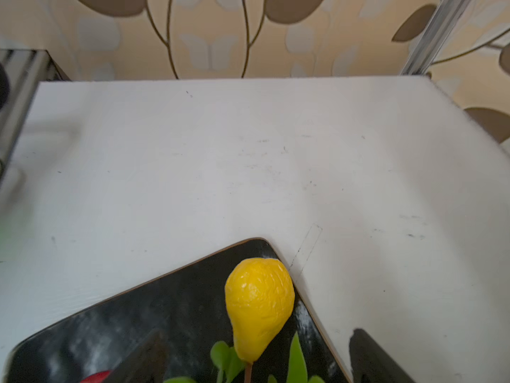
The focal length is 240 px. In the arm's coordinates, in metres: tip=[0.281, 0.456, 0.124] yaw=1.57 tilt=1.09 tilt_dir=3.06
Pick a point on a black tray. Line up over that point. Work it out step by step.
Black tray: at (130, 332)
Where the gripper would land: (234, 362)
Offset right in the picture ≈ -0.077 m
Offset up in the picture ≈ 0.019 m
Picture right, in the arm's axes = (cos(yaw), sin(yaw)) = (cos(1.57), sin(1.57)) = (0.001, 1.000)
Picture up, in the arm's axes = (-sin(yaw), cos(yaw)) = (-1.000, 0.001)
Move = offset right * picture right + offset up * picture up = -0.077 * (0.001, 1.000) + 0.019 * (-1.000, 0.001) = (-0.019, -0.077) m
New position = tip + move = (0.281, 0.456) + (-0.019, -0.077) = (0.262, 0.379) m
Distance to move = sqrt((-0.019)^2 + (-0.077)^2) = 0.079 m
Lined up before moving (within 0.02 m)? 0.079 >= 0.02, so no
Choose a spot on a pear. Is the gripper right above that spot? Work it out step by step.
Pear: at (257, 302)
Where the gripper would land: (234, 362)
Offset right in the picture ≈ 0.011 m
Offset up in the picture ≈ 0.030 m
Picture right, in the arm's axes = (cos(yaw), sin(yaw)) = (cos(1.57), sin(1.57)) = (0.001, 1.000)
Picture up, in the arm's axes = (-sin(yaw), cos(yaw)) = (-1.000, 0.001)
Move = offset right * picture right + offset up * picture up = 0.011 * (0.001, 1.000) + 0.030 * (-1.000, 0.001) = (-0.030, 0.011) m
New position = tip + move = (0.281, 0.456) + (-0.030, 0.011) = (0.251, 0.467) m
Distance to move = sqrt((-0.030)^2 + 0.011^2) = 0.032 m
Lined up (within 0.02 m)? 0.032 >= 0.02, so no
